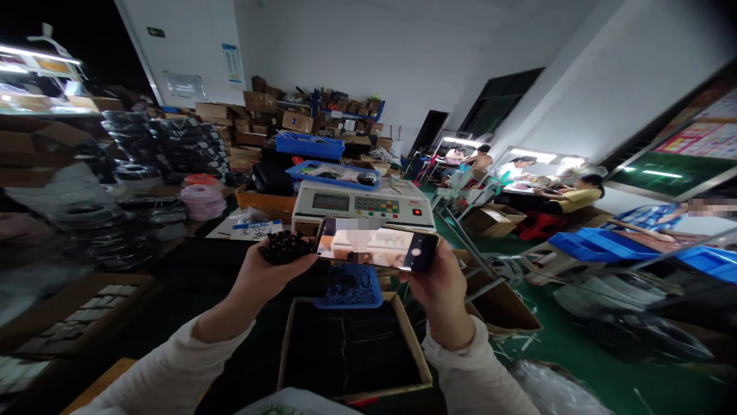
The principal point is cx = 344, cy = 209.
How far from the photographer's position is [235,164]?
2.948 m

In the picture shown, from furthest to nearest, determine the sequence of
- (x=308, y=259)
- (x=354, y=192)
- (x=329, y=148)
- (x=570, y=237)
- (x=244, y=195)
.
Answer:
(x=570, y=237), (x=329, y=148), (x=244, y=195), (x=354, y=192), (x=308, y=259)

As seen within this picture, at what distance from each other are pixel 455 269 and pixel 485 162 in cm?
404.6

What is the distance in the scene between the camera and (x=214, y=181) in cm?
195.4

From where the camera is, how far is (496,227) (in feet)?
8.125

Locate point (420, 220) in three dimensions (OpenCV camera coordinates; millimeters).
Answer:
(249, 49, 590)

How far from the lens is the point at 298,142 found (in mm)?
940

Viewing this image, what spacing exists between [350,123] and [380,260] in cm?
356.8

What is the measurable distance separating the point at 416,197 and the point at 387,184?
0.447ft

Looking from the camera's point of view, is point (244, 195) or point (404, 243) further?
point (244, 195)

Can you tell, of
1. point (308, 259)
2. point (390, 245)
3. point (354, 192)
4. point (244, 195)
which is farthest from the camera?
point (244, 195)

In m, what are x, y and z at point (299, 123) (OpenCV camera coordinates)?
(-0.652, -1.628, 2.581)

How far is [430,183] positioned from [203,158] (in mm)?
4083

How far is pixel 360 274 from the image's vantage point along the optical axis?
68.9cm

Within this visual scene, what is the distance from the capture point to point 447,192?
1419 mm

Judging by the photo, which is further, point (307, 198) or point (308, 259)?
point (307, 198)

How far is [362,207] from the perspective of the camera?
58.3 cm

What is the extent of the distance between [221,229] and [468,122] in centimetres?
536.7

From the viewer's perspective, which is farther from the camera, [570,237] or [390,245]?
[570,237]

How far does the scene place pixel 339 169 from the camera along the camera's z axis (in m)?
0.723

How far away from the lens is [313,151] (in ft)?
3.129

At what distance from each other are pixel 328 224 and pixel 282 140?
914 mm

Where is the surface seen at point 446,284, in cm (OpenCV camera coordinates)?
(11.7, 11.5, 20.8)
